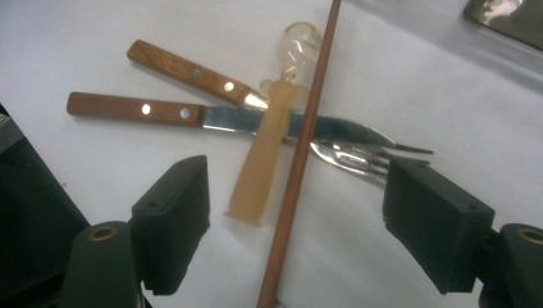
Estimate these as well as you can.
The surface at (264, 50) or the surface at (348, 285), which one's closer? The surface at (348, 285), it seems.
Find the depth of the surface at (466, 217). Estimated at 0.065 meters.
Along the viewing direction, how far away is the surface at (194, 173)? It's roughly 0.085 meters from the lens.
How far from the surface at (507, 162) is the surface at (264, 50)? Straight line: 0.152 meters.
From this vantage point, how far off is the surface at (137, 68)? 0.199 meters, roughly.
